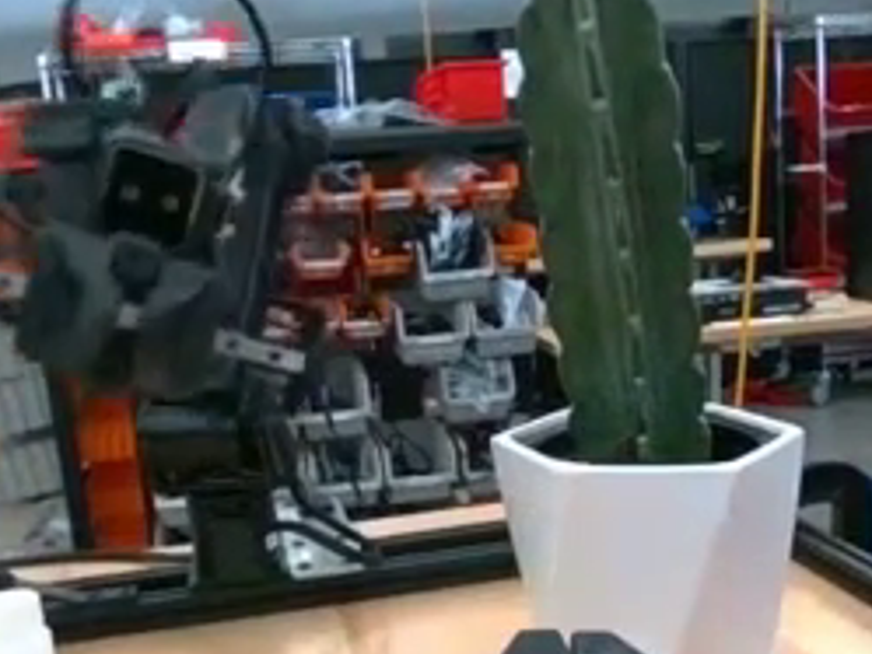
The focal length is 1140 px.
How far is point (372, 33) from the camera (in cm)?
489.9
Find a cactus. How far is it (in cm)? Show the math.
Pixel: (597, 71)
Opposite edges: (538, 192), (684, 176)
Apparent span = sqrt((684 - 538)**2 + (192 - 176)**2) = 147 px
Real span ~ 6.3 cm
Depth = focal length * real span / apparent span = 1140 * 6.3 / 147 = 48.9 cm
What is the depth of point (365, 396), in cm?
254.5
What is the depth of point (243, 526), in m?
0.737
